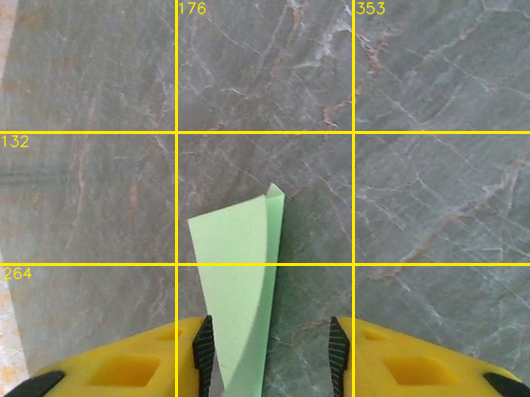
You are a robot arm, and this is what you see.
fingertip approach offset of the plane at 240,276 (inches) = 4
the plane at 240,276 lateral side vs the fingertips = left
